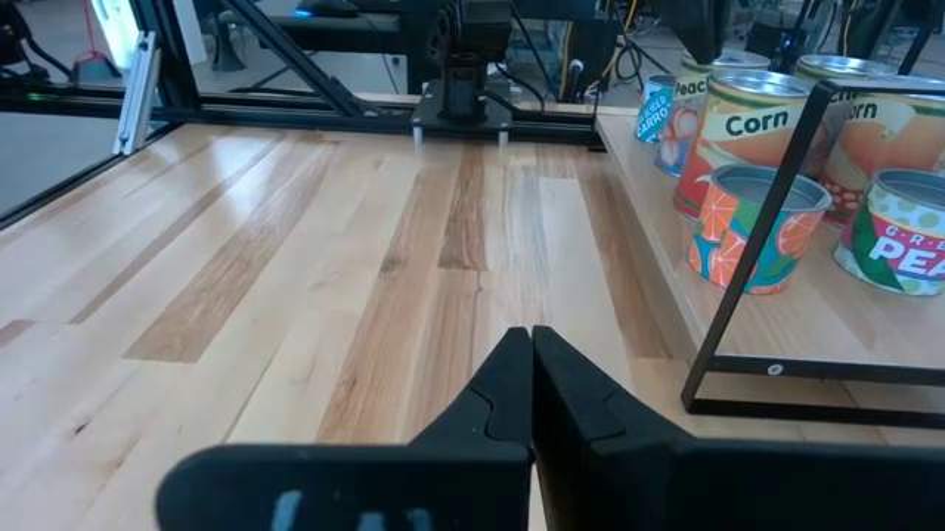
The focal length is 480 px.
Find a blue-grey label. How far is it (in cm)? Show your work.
Position in the image: (654, 111)
Edges: (647, 140), (660, 86)
Apparent size = sqrt((660 - 647)^2 + (140 - 86)^2) = 56 px
Real size ≈ 5.5 cm
Distance from the camera = focal length * real size / apparent size = 480 * 5.5 / 56 = 47.1 cm
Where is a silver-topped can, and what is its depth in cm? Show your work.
Position in the image: (891, 250)
Edges: (889, 170), (889, 289)
Apparent size = 289 - 170 = 119 px
Real size ≈ 8.2 cm
Distance from the camera = focal length * real size / apparent size = 480 * 8.2 / 119 = 33.1 cm
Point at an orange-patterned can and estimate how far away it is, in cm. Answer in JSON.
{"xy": [756, 101], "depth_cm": 32.1}
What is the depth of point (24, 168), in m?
0.497
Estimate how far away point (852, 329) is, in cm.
27.9
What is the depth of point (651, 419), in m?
0.064
